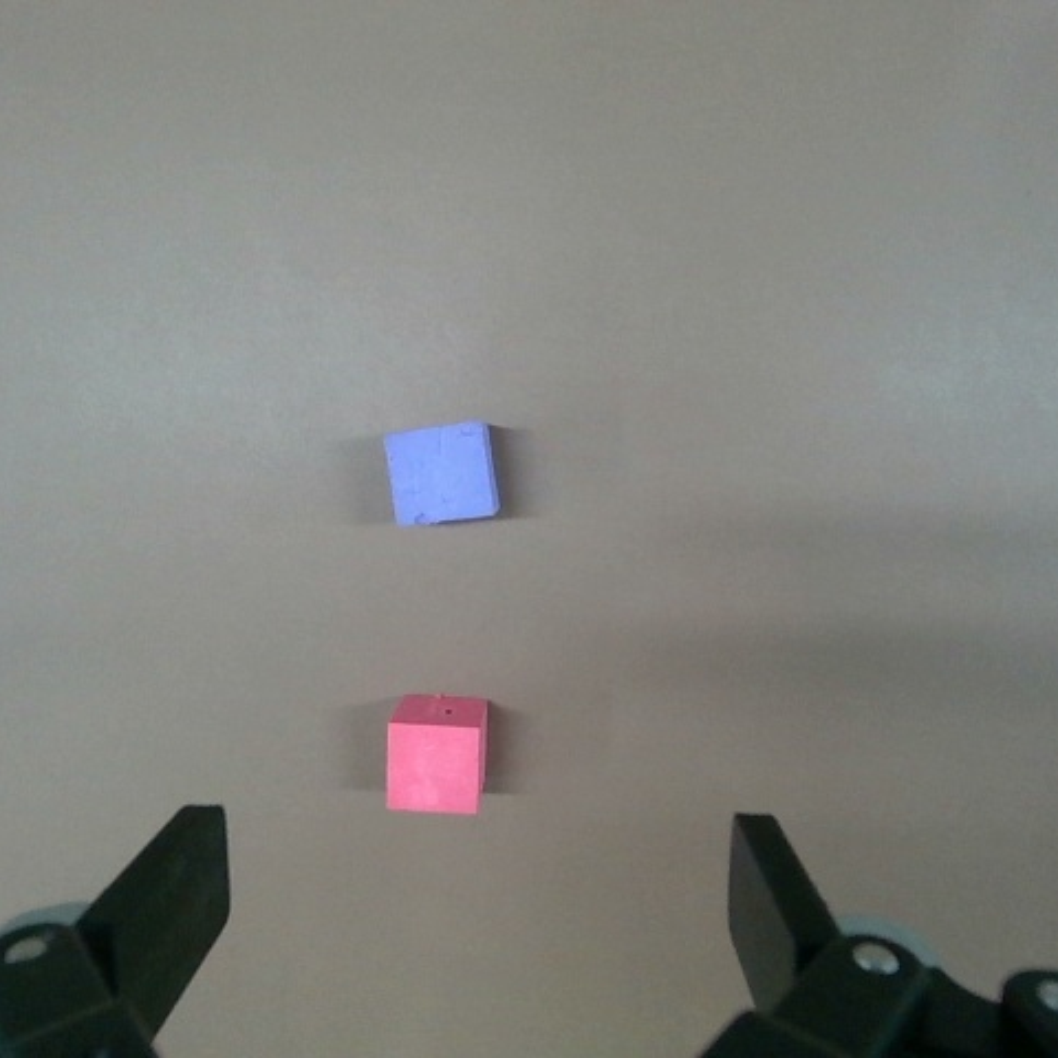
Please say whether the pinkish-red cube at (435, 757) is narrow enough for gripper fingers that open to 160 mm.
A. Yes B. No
A
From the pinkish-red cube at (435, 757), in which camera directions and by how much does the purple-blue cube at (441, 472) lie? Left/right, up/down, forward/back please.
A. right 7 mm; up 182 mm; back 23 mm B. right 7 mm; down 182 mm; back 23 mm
A
